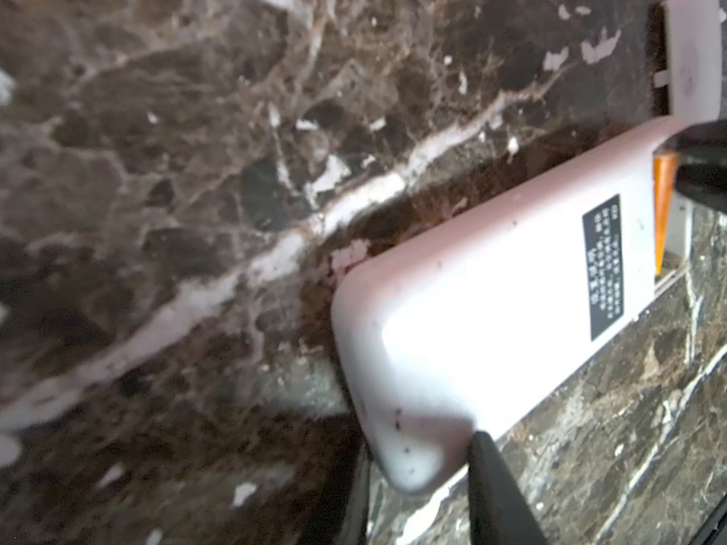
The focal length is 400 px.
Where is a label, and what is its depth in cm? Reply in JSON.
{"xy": [602, 219], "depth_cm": 10.9}
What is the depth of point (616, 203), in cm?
11.1
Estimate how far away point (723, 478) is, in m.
0.24
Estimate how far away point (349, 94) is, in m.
0.09
